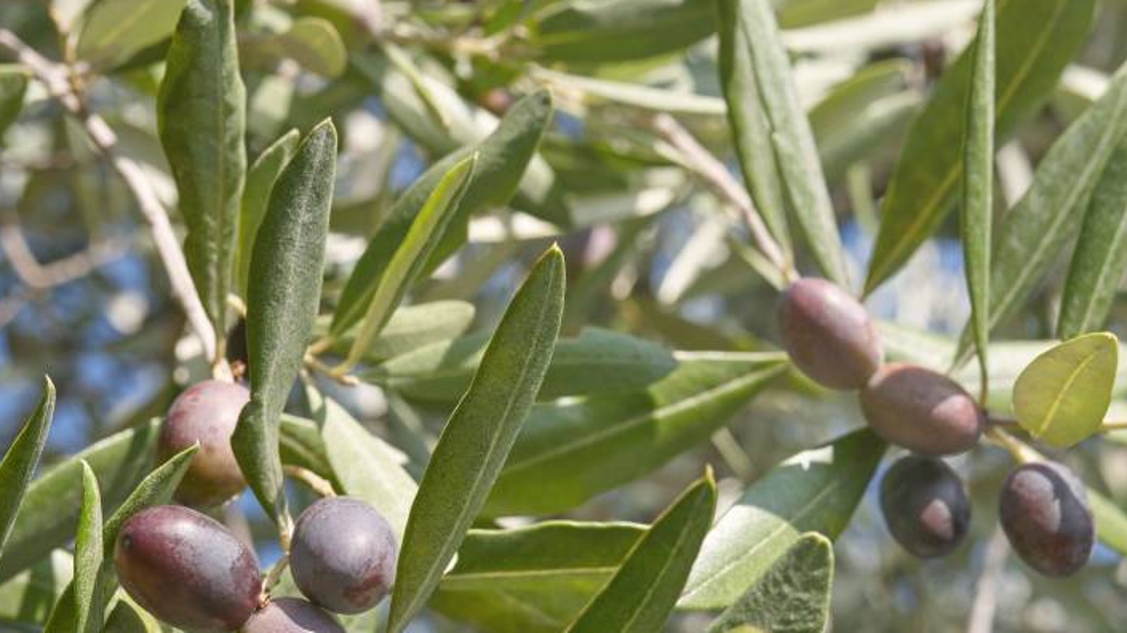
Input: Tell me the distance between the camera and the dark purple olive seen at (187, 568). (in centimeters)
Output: 31.0 cm
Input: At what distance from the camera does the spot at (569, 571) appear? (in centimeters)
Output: 36.1 cm
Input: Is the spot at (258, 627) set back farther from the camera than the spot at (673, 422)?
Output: no
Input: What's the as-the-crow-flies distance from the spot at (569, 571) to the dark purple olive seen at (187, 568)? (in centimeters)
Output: 7.0 cm
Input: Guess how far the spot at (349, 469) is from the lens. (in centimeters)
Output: 37.3 cm
